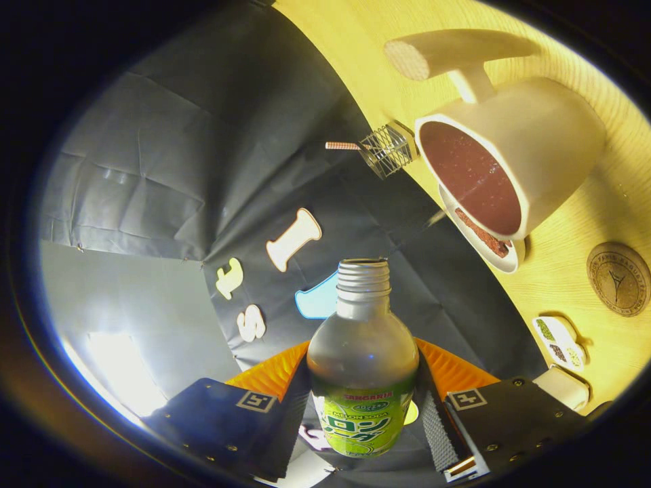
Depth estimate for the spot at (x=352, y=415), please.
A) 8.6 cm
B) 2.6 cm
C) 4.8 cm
A
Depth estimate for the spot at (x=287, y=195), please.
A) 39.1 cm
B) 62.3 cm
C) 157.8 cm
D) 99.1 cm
D
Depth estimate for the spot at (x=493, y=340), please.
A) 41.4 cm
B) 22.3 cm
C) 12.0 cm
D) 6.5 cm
A
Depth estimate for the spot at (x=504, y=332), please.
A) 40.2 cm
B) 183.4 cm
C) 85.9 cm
A
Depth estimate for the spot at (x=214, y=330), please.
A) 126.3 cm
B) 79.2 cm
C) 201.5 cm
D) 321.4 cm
A
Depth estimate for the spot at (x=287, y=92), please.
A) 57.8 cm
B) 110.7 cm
A
